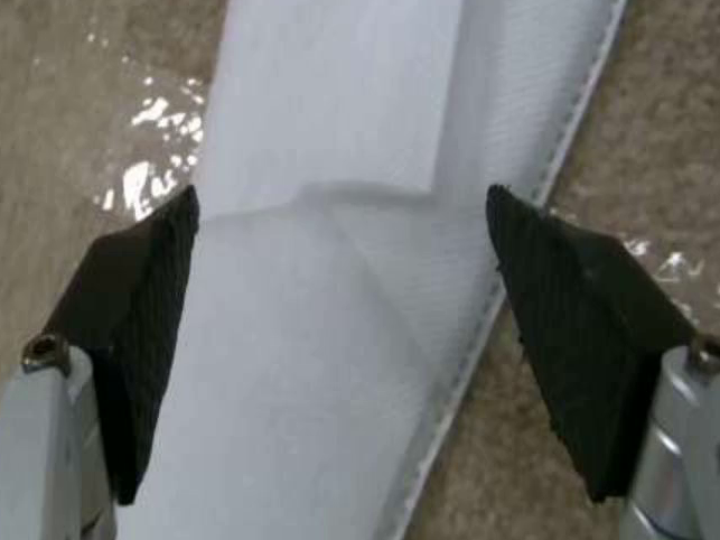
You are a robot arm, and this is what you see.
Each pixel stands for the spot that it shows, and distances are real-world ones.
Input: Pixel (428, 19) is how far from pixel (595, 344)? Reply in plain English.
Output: Pixel (595, 344) and pixel (428, 19) sit about 8.0cm from each other.
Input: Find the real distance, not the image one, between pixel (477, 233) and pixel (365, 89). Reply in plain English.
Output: The real-world distance between pixel (477, 233) and pixel (365, 89) is approximately 4.2cm.
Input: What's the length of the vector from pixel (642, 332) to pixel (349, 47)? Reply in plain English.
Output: From pixel (642, 332) to pixel (349, 47) it is 9.5cm.
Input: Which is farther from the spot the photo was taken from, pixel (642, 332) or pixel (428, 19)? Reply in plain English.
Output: Comparing how far pixel (642, 332) and pixel (428, 19) are from the camera, the farther is pixel (428, 19).
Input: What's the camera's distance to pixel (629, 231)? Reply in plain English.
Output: The depth of pixel (629, 231) is 13.5cm.
